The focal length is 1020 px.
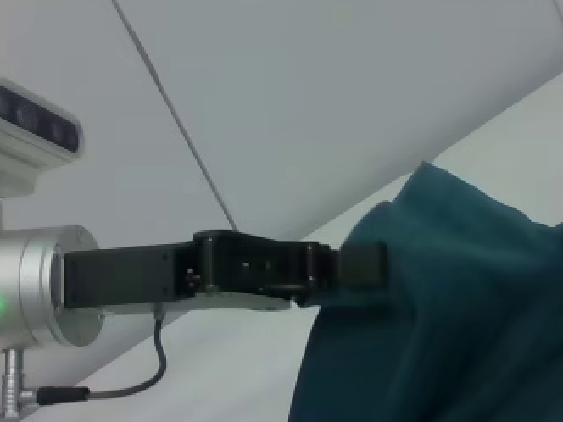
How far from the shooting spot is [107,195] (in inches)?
33.56

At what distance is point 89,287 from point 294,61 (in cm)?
48.2

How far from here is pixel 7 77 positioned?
811 millimetres

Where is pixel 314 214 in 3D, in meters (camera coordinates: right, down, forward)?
(0.030, 0.003, 0.919)

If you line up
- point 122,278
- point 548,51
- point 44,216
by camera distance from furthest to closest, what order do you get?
point 548,51 → point 44,216 → point 122,278

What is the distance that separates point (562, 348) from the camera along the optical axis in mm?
503

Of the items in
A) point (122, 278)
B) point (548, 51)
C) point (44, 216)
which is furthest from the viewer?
point (548, 51)

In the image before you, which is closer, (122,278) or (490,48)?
(122,278)

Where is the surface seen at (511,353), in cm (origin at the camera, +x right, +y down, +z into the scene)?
(11.1, 6.9, 49.8)

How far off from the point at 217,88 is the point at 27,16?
0.166 metres

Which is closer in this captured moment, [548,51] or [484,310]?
[484,310]

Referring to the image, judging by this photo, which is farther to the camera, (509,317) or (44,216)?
(44,216)

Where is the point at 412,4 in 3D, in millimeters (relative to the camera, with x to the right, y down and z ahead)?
(119, -188, 932)

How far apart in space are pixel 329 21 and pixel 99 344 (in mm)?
343

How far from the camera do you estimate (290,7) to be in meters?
0.890

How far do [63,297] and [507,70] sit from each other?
632mm

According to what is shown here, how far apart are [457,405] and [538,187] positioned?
29.7cm

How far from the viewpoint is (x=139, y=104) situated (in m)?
0.853

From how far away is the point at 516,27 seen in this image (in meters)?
0.975

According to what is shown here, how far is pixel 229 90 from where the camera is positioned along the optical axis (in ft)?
2.886

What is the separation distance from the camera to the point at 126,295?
0.449 m

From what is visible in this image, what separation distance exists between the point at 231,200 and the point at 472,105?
253 millimetres

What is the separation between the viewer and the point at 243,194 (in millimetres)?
895
